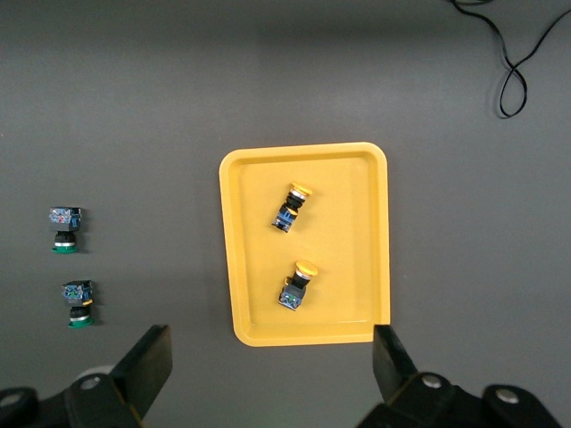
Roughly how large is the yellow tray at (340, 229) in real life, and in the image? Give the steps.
Actual size ≈ 33.0 cm
Edge pixels: (302, 146), (312, 343)
Apparent size = sqrt((312 - 302)^2 + (343 - 146)^2) = 197 px
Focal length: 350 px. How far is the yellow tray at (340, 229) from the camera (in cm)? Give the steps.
Depth = focal length * actual size / apparent size = 350 * 33.0 / 197 = 58.6 cm
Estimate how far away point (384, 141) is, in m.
0.56
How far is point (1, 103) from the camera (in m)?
0.58
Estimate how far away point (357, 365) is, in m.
0.62
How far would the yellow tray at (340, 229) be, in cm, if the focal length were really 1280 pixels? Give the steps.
Depth = focal length * actual size / apparent size = 1280 * 33.0 / 197 = 214.4 cm
